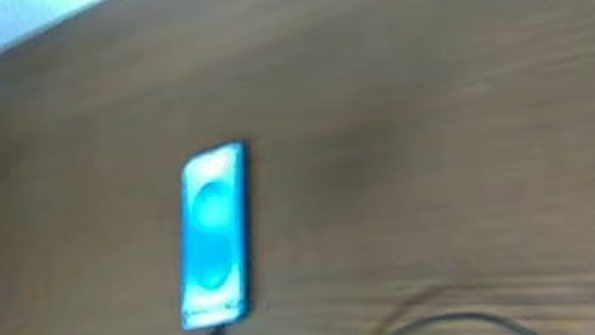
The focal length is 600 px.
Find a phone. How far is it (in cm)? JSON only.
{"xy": [212, 172], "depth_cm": 55.2}
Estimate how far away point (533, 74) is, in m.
0.42
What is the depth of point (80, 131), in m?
0.70
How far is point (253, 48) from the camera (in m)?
0.58
